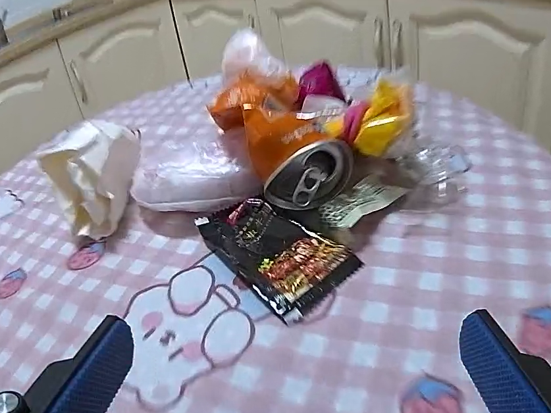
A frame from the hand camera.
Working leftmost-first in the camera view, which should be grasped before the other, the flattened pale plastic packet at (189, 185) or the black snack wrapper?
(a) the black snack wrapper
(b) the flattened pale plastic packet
(b) the flattened pale plastic packet
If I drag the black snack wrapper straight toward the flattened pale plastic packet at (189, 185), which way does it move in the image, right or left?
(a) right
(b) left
(b) left
